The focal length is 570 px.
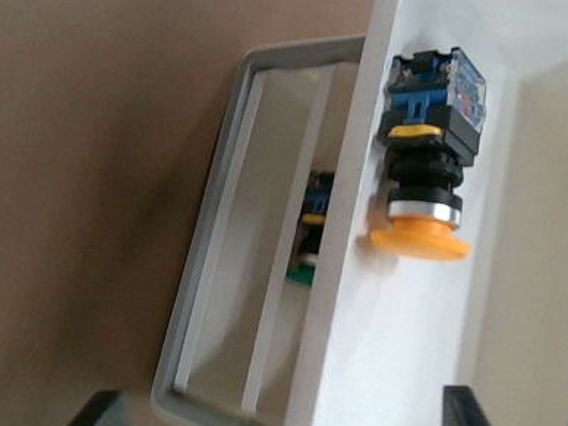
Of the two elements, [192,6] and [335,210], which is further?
[192,6]

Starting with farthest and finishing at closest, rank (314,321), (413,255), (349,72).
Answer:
(349,72)
(413,255)
(314,321)

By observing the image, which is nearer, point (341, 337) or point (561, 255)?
point (341, 337)

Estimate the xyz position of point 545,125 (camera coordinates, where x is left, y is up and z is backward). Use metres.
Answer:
(-0.159, 0.054, -0.333)

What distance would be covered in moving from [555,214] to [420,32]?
147 millimetres

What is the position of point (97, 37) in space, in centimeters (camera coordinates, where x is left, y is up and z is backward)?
(11.8, 11.1, -36.2)

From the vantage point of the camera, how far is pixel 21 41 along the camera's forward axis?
32.6cm

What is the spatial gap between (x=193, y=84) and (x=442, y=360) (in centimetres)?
26.5

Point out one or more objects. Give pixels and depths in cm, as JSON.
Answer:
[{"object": "button", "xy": [429, 167], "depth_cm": 21.6}, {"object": "drawer", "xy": [510, 273], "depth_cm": 32.3}]

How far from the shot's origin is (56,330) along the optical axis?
0.36 meters

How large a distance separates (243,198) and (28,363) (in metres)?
0.18

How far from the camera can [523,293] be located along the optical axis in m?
0.32

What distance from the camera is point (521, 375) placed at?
1.017 feet

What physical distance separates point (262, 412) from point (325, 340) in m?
0.20

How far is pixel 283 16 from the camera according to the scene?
1.634 ft

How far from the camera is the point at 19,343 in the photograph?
347 mm

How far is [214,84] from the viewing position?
1.454 ft

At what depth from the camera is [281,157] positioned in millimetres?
441
